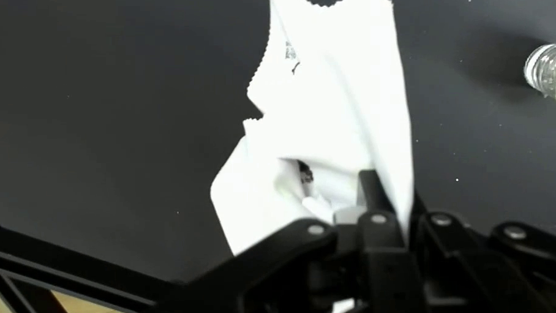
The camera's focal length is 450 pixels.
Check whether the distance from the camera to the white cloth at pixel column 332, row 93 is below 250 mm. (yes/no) Yes
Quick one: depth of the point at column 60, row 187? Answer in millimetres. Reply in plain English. Approximately 523 mm.
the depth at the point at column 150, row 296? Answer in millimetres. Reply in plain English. Around 353 mm.
